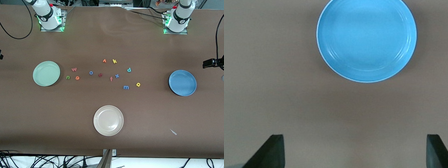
- How far the fingers are from the blue plate seen at (366, 35)?
- about 13.6 in
